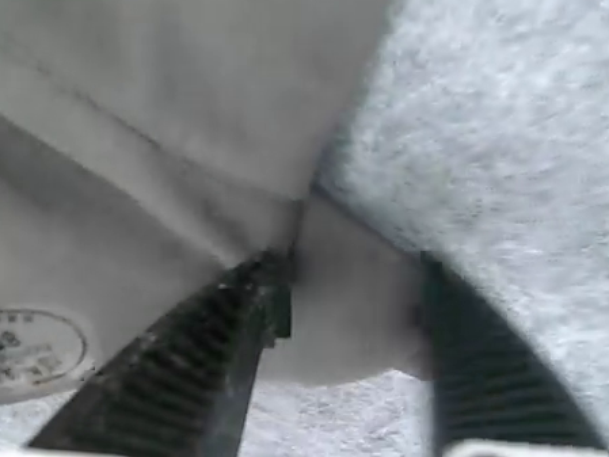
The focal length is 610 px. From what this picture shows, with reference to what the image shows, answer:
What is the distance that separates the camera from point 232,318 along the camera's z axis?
11.3 cm

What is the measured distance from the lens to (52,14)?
0.112 m

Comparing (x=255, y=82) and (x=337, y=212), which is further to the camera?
(x=337, y=212)

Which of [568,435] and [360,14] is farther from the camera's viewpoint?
[360,14]

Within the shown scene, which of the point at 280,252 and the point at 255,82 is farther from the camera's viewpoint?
the point at 280,252

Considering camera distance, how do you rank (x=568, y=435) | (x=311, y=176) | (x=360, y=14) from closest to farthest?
(x=568, y=435) < (x=360, y=14) < (x=311, y=176)

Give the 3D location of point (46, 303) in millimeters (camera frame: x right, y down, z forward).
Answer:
(-68, 19, 167)

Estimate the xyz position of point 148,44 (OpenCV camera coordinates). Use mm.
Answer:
(-29, -34, 113)

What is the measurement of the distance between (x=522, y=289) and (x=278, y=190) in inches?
2.53

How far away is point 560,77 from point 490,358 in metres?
0.052

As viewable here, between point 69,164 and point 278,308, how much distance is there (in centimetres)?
5.4

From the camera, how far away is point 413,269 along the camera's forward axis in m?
0.144

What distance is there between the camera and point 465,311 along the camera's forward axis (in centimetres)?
11.5

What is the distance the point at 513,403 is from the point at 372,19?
67 mm

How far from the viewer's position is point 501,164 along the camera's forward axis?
0.124 metres

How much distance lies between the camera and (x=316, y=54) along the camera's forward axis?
0.367ft

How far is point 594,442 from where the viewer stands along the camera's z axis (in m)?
0.084

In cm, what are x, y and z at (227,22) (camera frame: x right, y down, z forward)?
(-1.4, -3.7, 10.8)

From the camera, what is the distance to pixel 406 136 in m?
0.122

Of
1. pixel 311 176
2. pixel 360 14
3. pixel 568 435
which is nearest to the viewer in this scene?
pixel 568 435

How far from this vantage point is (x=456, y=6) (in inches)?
4.07

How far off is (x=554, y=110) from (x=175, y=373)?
8.2 centimetres

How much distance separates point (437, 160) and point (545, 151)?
2.1 centimetres
